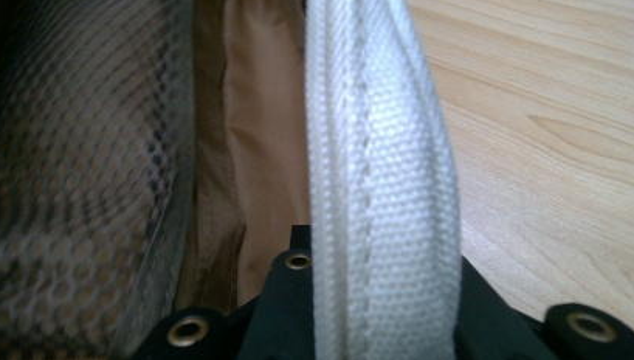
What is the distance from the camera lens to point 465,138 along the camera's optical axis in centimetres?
15.4

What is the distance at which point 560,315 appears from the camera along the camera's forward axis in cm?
6.2

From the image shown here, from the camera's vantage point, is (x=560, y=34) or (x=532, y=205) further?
(x=560, y=34)

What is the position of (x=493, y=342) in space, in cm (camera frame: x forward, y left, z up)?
(5.5, -2.9, -2.7)

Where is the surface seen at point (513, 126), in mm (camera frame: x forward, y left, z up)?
(155, -91, 25)

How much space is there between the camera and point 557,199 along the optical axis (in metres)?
0.139

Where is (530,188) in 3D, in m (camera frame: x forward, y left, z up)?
(0.142, -0.091, -0.004)

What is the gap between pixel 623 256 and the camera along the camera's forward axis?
128 millimetres

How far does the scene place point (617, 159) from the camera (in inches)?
5.69

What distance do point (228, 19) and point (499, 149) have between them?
0.153 m

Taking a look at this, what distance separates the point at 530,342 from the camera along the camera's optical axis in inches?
2.17

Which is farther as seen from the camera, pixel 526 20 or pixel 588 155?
pixel 526 20

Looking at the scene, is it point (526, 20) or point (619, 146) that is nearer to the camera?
point (619, 146)

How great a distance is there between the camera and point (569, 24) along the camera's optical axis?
177 millimetres

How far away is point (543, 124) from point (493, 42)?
0.173 feet

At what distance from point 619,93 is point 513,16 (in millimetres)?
65

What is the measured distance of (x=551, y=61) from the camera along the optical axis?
16.8cm

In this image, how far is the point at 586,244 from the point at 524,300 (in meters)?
0.036

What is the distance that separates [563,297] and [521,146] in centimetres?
6.4

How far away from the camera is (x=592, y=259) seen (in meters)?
0.129

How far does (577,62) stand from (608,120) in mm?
34
